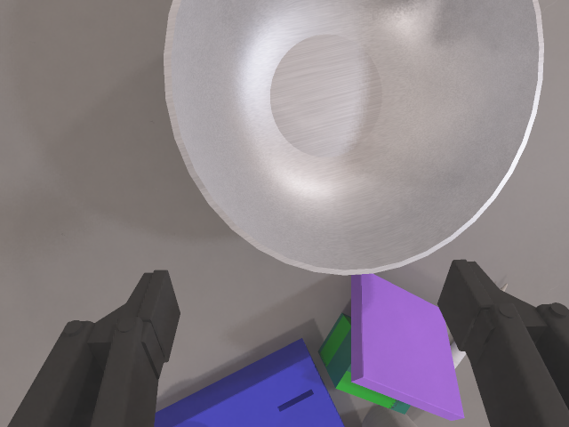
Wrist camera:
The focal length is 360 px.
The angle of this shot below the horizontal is 72 degrees.
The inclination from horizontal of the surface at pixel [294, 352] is 90 degrees.
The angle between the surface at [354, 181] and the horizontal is 37 degrees.
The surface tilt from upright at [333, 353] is 0 degrees.
